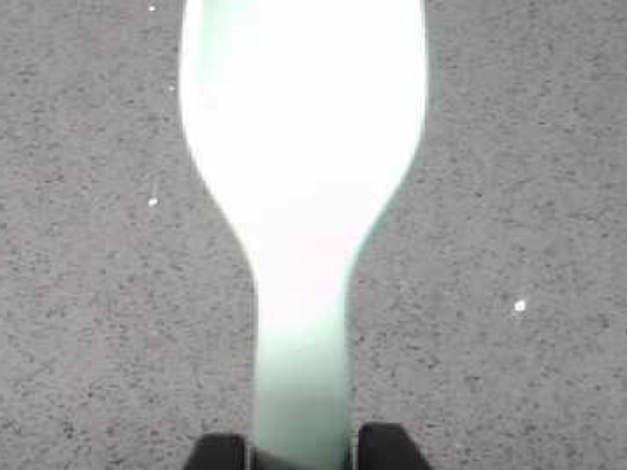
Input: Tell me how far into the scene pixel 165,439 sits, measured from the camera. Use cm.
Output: Roughly 40.5 centimeters from the viewpoint.
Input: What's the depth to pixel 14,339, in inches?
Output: I'd estimate 16.8 inches.
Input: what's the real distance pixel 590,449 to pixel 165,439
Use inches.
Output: About 7.9 inches apart.
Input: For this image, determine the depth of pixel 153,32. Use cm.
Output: 52.5 centimeters from the camera.
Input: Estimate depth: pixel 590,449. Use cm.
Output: Depth: 40.9 centimeters.
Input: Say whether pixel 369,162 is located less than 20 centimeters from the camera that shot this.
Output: yes
